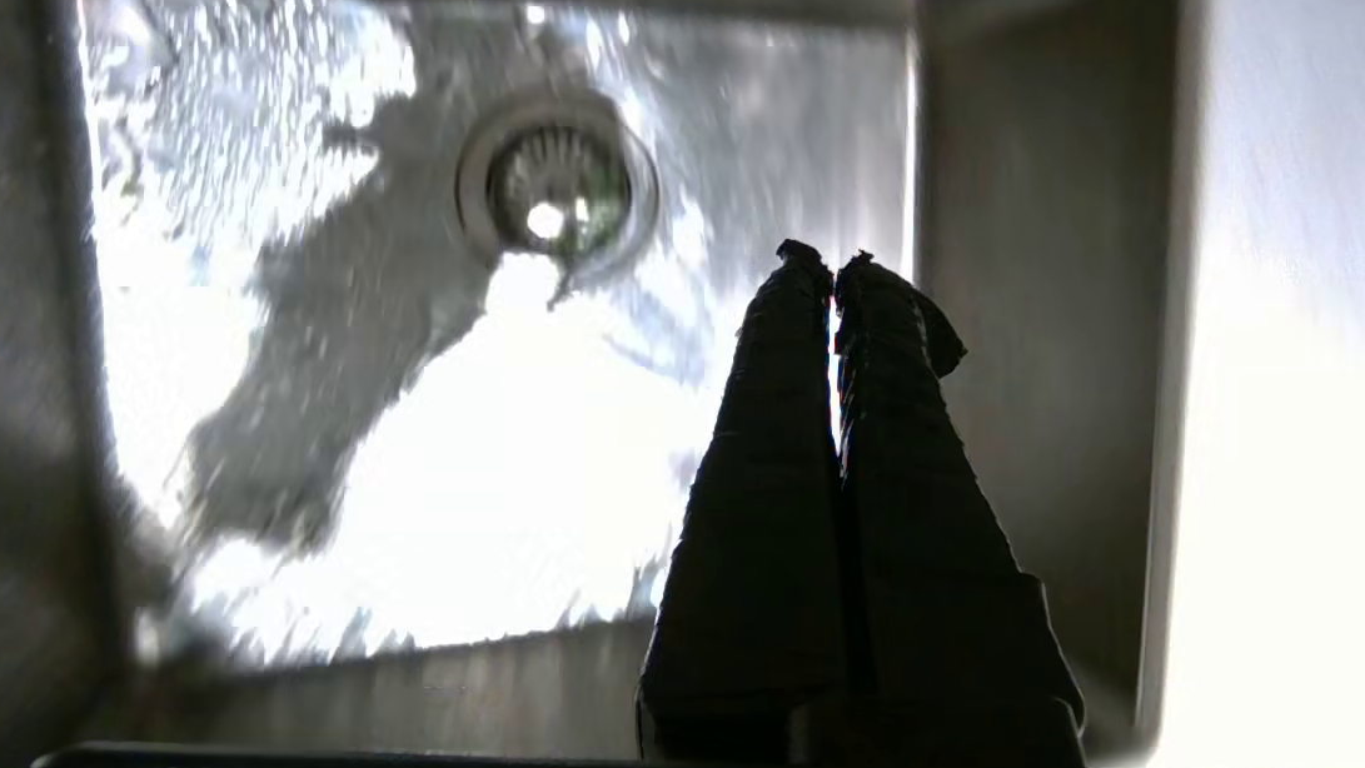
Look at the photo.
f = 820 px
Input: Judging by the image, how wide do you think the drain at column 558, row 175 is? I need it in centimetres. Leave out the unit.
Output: 11
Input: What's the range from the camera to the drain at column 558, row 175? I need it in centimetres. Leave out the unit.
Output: 48
